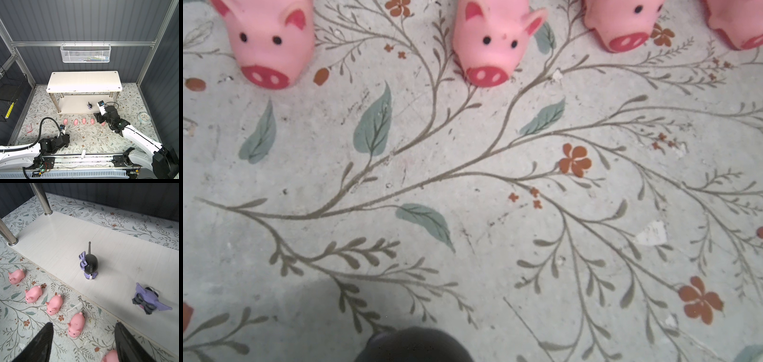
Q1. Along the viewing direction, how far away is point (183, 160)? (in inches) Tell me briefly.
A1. Estimated at 4.0 inches.

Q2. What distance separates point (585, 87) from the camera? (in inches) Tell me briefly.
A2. Maybe 6.6 inches.

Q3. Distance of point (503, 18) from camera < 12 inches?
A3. yes

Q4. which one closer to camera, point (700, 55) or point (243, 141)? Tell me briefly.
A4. Should be point (243, 141).

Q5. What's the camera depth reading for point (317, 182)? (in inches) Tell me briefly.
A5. About 4.6 inches.

